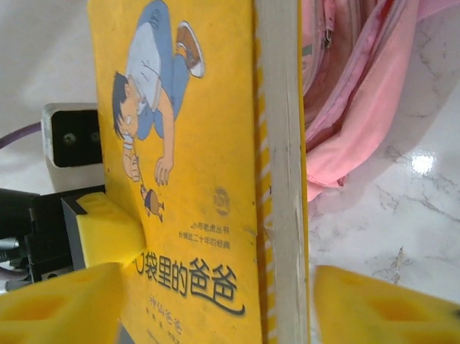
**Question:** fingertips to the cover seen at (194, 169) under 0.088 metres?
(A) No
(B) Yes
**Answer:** (B) Yes

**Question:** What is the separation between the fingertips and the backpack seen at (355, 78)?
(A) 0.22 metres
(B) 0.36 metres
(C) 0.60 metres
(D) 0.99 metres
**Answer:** (A) 0.22 metres

